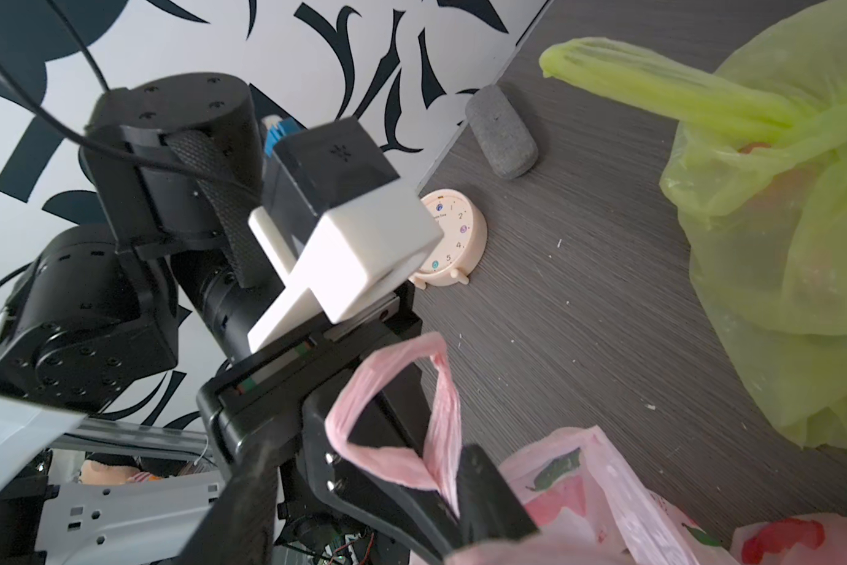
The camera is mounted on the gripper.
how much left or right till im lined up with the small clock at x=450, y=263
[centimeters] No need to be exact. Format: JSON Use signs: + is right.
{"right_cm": 9}

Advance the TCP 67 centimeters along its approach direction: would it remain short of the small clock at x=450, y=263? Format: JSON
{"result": false}

